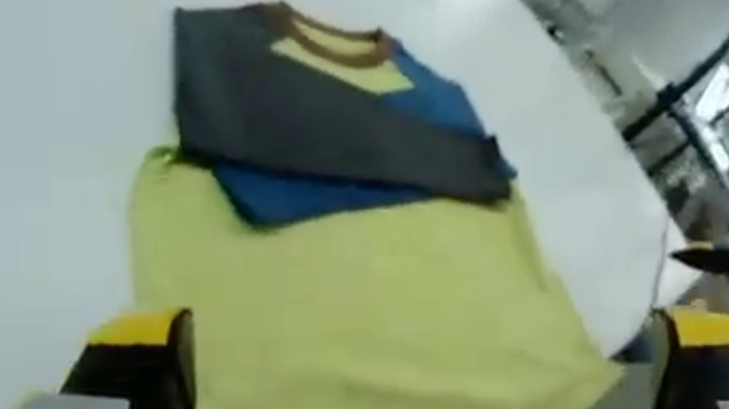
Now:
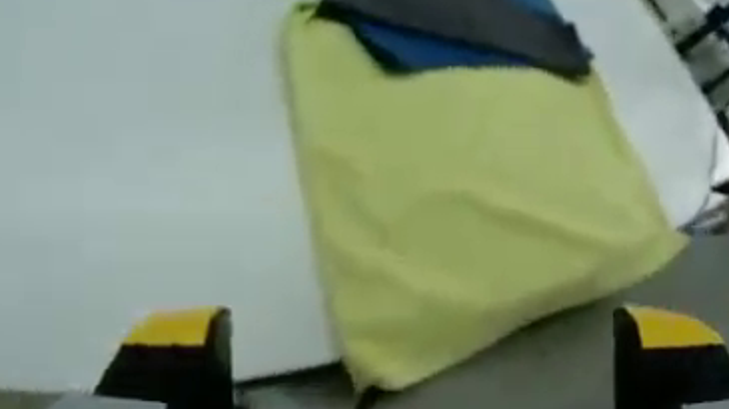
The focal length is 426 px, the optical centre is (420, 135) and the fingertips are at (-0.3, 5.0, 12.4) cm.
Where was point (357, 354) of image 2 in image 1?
out of view
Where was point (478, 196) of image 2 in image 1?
[349, 372]
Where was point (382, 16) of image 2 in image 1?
[254, 160]
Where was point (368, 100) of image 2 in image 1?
[225, 265]
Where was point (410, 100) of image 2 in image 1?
[277, 261]
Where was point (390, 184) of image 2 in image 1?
[243, 366]
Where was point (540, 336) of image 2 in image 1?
out of view
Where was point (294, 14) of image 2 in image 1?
[150, 161]
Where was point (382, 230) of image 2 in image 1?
out of view
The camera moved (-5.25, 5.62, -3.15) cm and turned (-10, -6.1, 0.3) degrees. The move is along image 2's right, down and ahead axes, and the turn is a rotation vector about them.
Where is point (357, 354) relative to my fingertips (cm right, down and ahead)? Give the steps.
In image 1: out of view, so can't triangulate
Depth by eye: about 17.3 cm
Right of the camera: about -2.9 cm
Down from the camera: about 9.9 cm
Offset = (right, down, depth) - fingertips = (-2.9, 9.9, 17.3) - (-0.3, 5.0, 12.4) = (-2.6, 4.9, 4.9) cm
Between the fingers? no
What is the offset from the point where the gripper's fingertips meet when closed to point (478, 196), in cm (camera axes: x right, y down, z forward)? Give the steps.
In image 1: (349, 372)
Lens distortion: too large to triangulate
Depth by eye: about 26.5 cm
Right of the camera = (x - centre x) * depth / focal length = (478 - 420) * 26.5 / 426 = 3.6 cm
Down from the camera = (y - centre y) * depth / focal length = (196 - 135) * 26.5 / 426 = 3.8 cm
Offset = (right, down, depth) - fingertips = (3.6, 3.8, 26.5) - (-0.3, 5.0, 12.4) = (3.9, -1.2, 14.1) cm
Between the fingers? no
